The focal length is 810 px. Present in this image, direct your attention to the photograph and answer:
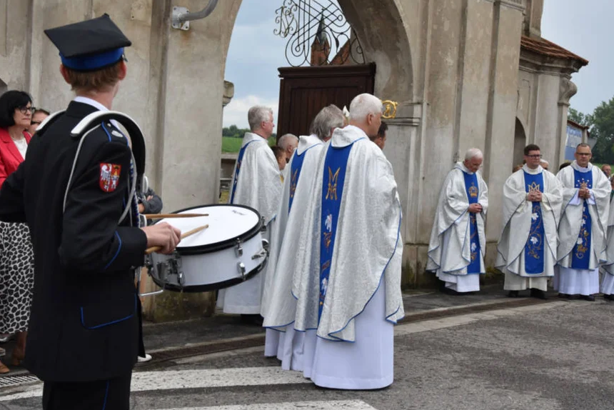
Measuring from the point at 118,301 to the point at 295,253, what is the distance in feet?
12.5

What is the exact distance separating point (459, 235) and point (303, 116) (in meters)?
2.74

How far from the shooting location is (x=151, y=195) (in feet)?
19.7

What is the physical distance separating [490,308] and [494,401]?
400cm

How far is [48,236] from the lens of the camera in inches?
97.0

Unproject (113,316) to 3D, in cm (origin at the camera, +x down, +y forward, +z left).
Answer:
(34, 248, 59)

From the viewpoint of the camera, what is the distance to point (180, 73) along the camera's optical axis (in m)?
7.53

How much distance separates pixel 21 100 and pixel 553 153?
13365 mm

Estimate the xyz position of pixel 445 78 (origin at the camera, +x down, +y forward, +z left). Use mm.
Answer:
(-1618, 10395, -1783)

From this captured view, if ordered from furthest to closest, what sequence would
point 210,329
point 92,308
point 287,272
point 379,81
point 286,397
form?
point 379,81 → point 210,329 → point 287,272 → point 286,397 → point 92,308

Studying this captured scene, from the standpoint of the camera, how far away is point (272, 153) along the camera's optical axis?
776cm

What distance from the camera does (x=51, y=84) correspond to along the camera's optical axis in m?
6.90

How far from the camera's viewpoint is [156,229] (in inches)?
100

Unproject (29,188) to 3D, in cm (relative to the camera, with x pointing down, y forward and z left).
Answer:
(-5, 258, 87)

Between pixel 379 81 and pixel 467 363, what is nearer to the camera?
pixel 467 363

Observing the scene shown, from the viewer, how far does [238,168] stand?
7939 mm

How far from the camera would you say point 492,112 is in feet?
36.1

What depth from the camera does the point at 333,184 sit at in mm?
5797

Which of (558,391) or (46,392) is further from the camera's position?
(558,391)

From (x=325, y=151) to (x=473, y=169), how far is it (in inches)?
186

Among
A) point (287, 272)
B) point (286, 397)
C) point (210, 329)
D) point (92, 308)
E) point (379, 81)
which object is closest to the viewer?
point (92, 308)

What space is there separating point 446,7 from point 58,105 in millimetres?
5464
